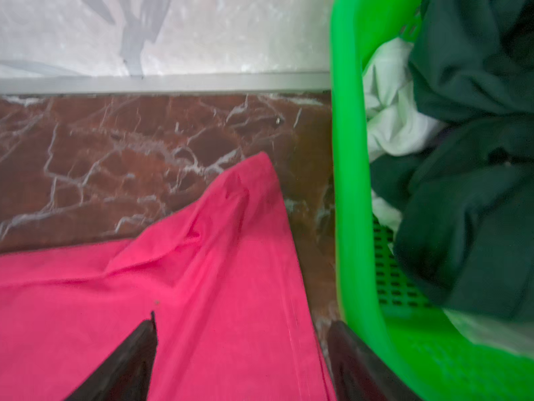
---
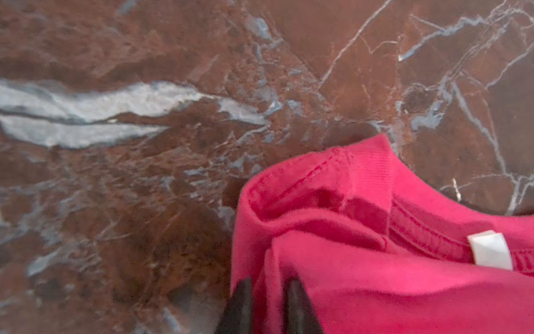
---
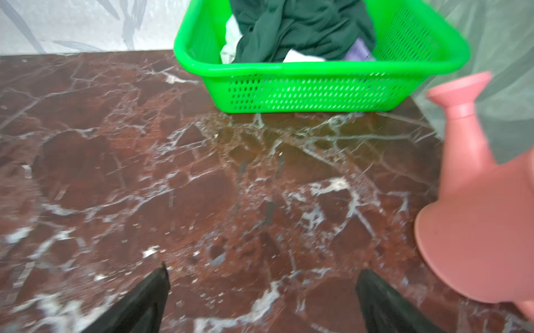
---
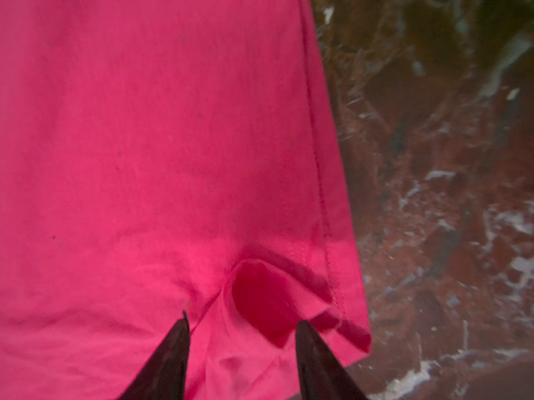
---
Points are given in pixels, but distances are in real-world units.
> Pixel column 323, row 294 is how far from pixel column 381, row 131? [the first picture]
The distance is about 13.3 centimetres.
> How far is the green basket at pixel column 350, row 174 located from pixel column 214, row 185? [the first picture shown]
~12.2 centimetres
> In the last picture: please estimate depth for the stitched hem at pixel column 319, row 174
13.0 centimetres or so.
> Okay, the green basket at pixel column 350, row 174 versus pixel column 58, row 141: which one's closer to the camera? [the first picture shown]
Pretty sure it's the green basket at pixel column 350, row 174.
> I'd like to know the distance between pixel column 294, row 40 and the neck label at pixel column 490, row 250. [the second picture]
The distance is about 13.5 centimetres.
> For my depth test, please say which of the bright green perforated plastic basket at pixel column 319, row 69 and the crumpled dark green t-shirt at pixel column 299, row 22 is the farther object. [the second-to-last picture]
The crumpled dark green t-shirt is deeper.
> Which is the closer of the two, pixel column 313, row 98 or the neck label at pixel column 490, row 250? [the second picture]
It's pixel column 313, row 98.
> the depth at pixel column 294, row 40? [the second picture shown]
About 11.7 centimetres.
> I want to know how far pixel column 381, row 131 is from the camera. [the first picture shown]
Close to 19.7 centimetres.
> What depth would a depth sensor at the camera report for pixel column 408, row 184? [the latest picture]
The camera is 13.6 centimetres from pixel column 408, row 184.
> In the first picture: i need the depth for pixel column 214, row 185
That's 19.9 centimetres.
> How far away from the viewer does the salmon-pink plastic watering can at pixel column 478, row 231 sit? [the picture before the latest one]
Looks like 17.1 centimetres.
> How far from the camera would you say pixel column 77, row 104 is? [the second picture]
It's roughly 9.2 centimetres from the lens.
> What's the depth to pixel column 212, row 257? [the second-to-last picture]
I'd say 20.5 centimetres.
